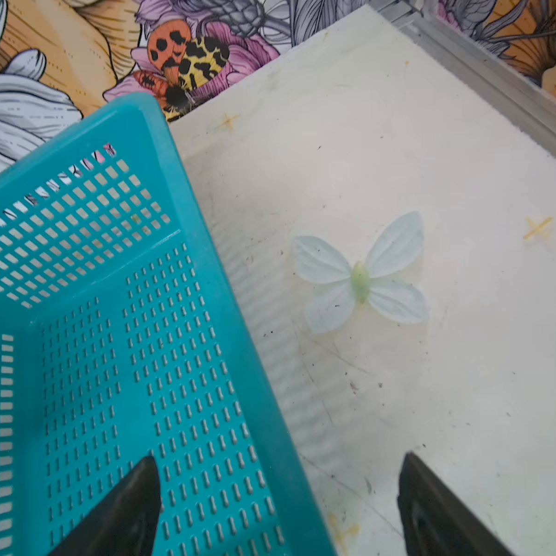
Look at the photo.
* **finger-to-teal basket at pixel (218, 288) gap:** 8cm
* **the pale butterfly at pixel (360, 279) offset from fingertips along pointing direction:** 15cm
* **lateral move to align with the pale butterfly at pixel (360, 279):** Right: 6cm
